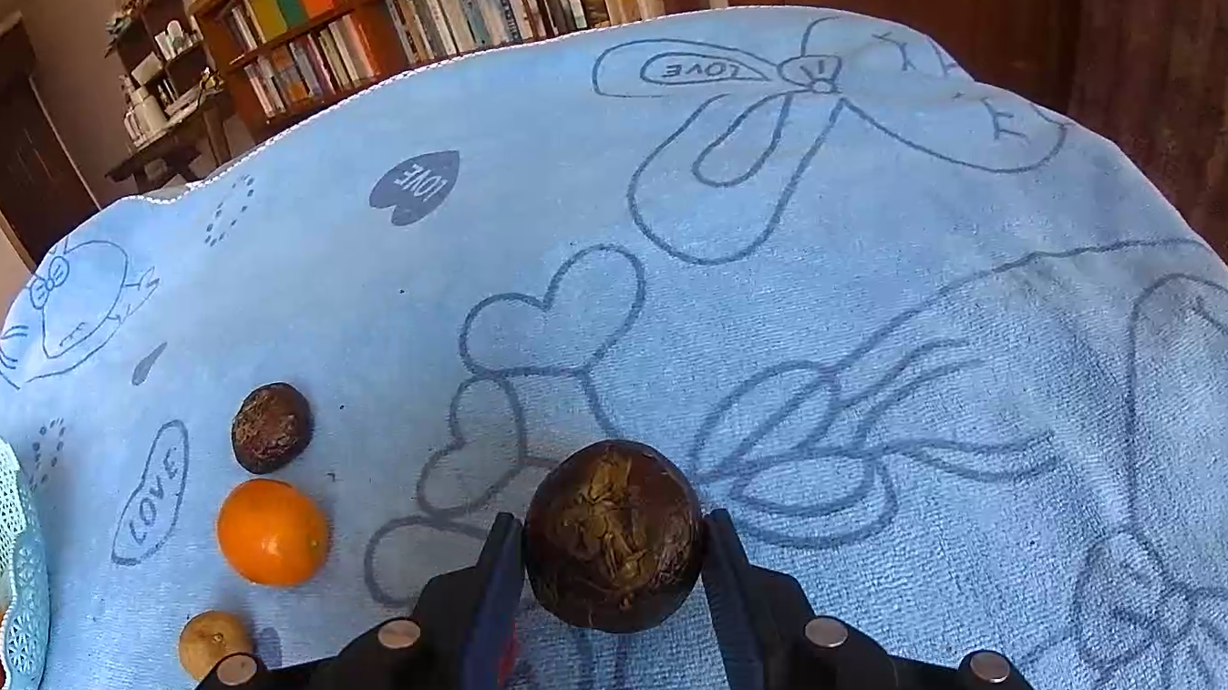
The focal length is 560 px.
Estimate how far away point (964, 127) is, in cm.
23.5
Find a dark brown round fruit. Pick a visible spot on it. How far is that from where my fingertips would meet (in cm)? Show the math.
Where the fingertips would meet: pixel (616, 537), depth ≈ 12.9 cm
Dark brown round fruit: pixel (614, 535), depth ≈ 10.9 cm
Ahead = object depth - fingertip depth = 10.9 - 12.9 = -2.0 cm
Right of the fingertips ≈ -0.1 cm
Down from the fingertips ≈ -0.6 cm
Straight-line distance = √(ahead² + right² + down²) = √((-2.0)² + (-0.1)² + (-0.6)²) = 2.1 cm
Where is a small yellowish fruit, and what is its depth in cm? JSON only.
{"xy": [214, 643], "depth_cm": 13.4}
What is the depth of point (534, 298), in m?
0.22
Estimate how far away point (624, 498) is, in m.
0.11
